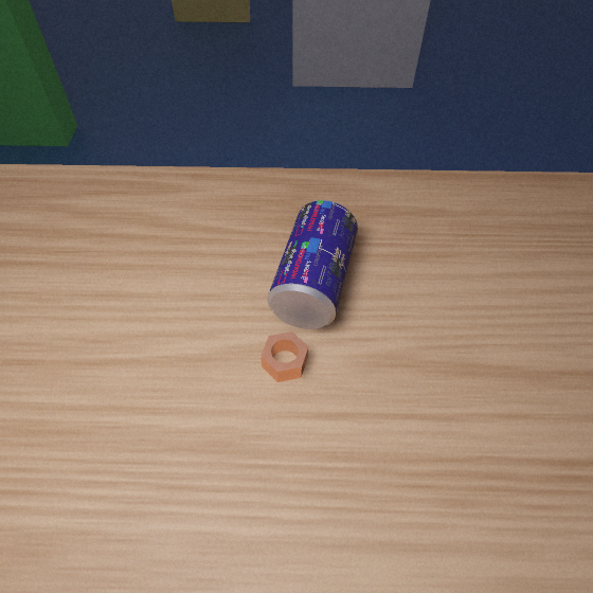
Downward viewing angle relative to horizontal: 53 degrees
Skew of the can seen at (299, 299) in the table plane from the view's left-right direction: 75 degrees
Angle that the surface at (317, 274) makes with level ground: 18 degrees
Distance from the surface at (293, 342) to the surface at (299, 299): 1.6 inches
